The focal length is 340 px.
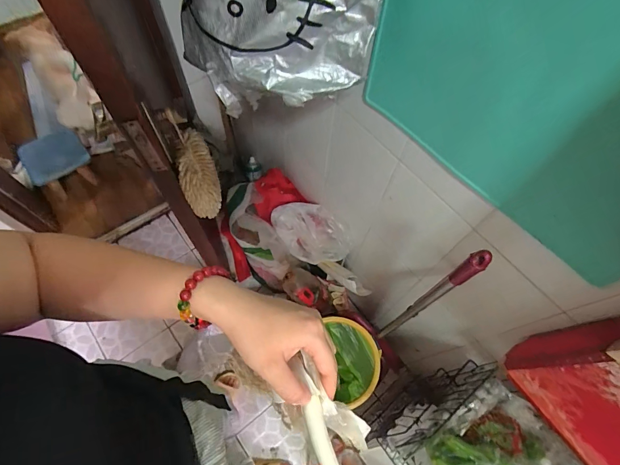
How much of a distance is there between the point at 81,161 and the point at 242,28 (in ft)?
4.137

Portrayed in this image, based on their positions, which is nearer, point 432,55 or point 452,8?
point 452,8

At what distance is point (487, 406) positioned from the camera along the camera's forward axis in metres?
0.654

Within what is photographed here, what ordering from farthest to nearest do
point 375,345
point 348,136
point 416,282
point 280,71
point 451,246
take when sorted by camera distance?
point 375,345 > point 416,282 > point 348,136 > point 451,246 > point 280,71

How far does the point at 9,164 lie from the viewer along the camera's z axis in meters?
1.532

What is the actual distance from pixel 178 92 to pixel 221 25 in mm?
857

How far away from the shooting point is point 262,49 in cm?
51.5

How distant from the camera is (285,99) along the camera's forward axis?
534 millimetres

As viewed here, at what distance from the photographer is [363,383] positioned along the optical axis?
107.2cm

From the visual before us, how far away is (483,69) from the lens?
0.515m

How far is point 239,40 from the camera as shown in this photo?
1.674ft

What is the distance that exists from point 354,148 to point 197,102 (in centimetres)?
76.2

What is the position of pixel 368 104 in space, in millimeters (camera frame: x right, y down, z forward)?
(116, -255, 671)

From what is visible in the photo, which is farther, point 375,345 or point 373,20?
point 375,345

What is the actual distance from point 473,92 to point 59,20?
58.1cm

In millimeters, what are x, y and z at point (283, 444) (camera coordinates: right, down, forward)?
(-96, 760, 1207)

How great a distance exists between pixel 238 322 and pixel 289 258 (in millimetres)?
869

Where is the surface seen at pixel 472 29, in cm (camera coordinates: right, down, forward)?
(23.5, -29.3, 48.7)

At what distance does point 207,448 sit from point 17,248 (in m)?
0.301

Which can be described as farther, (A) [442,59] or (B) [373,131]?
(B) [373,131]

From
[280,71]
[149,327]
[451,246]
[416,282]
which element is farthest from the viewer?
[149,327]

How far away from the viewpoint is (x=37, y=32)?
1.589 m

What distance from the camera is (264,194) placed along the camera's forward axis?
125.1cm
